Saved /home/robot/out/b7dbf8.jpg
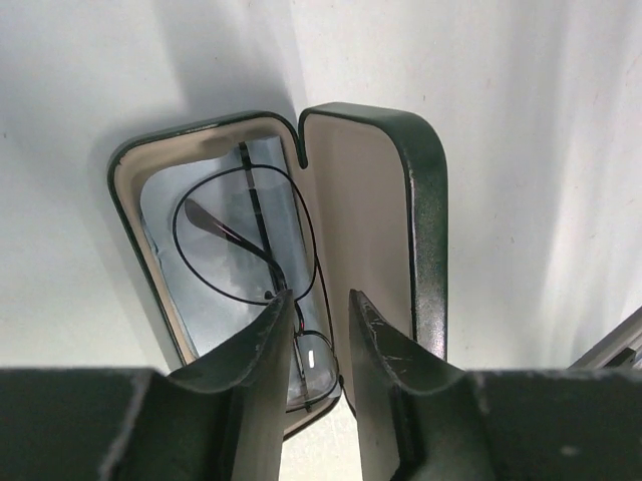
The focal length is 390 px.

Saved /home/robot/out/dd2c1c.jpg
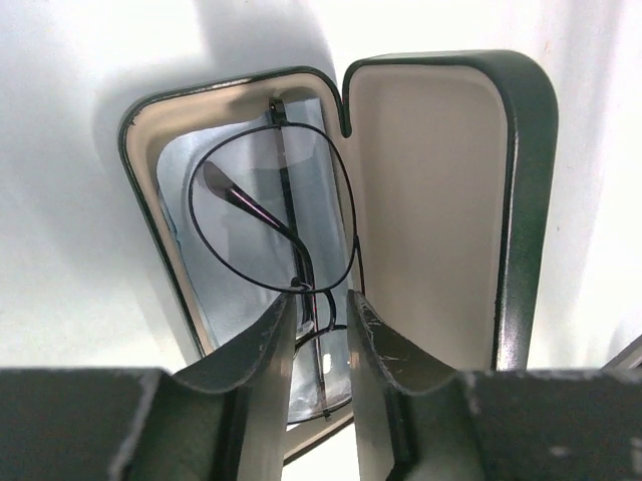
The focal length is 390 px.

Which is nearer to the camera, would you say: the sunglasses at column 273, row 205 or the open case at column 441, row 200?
the open case
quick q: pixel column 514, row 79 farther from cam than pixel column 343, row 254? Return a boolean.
false
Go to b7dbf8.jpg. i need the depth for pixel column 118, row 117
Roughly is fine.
13 cm
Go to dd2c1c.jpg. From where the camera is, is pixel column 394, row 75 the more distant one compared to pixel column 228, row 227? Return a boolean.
false
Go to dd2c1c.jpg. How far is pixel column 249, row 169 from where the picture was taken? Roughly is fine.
13 cm
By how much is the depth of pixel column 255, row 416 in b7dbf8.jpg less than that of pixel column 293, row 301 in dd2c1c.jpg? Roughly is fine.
7 cm
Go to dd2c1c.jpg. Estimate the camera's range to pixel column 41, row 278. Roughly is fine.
11 cm
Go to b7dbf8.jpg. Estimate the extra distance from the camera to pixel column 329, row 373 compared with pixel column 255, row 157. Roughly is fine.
7 cm
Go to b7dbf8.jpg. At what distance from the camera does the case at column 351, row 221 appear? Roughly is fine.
14 cm
